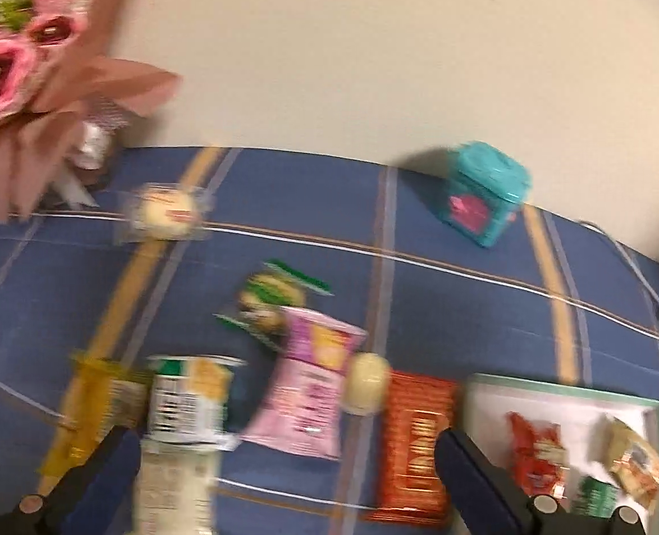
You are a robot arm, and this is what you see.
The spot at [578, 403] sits 10.1 inches from the camera.
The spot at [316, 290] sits 11.3 inches from the camera.
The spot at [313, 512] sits 7.7 inches from the camera.
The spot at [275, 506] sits 7.6 inches from the camera.
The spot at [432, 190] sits 16.4 inches from the camera.
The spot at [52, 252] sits 12.2 inches from the camera.
